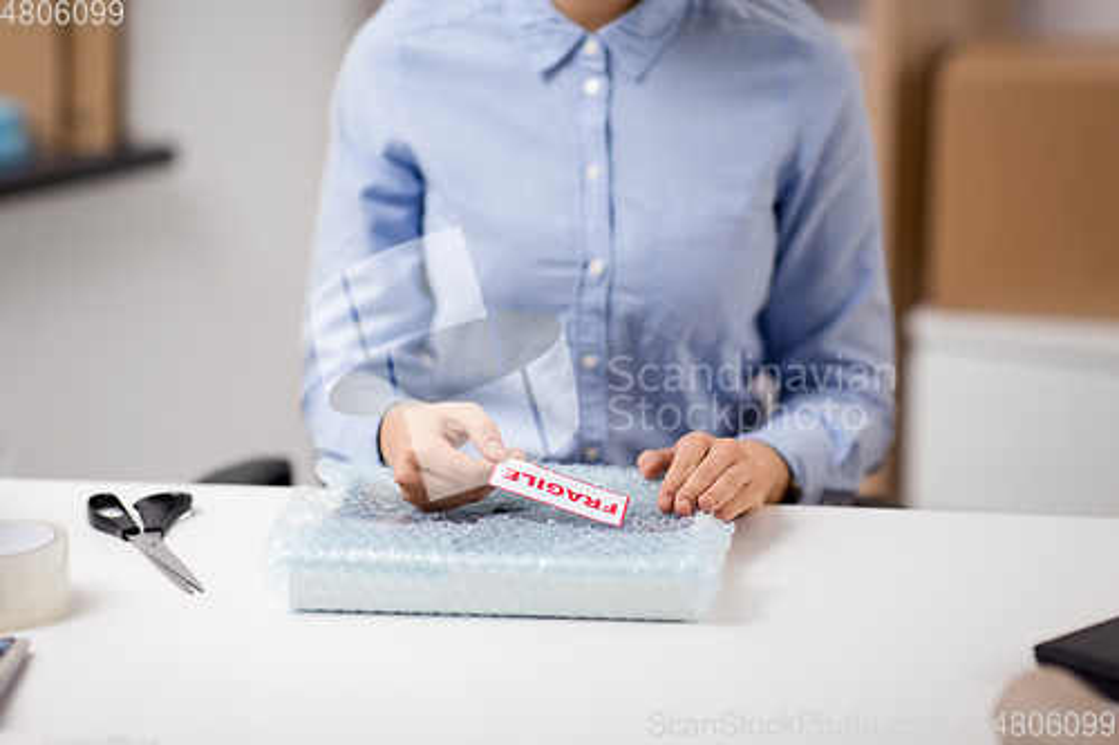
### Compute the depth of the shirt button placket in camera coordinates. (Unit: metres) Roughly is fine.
Approximately 1.4 m.

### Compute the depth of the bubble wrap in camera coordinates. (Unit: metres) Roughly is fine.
Approximately 1.2 m.

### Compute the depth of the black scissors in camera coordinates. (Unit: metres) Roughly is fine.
Approximately 1.3 m.

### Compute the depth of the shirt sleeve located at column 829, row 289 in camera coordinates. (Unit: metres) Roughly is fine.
Approximately 1.5 m.

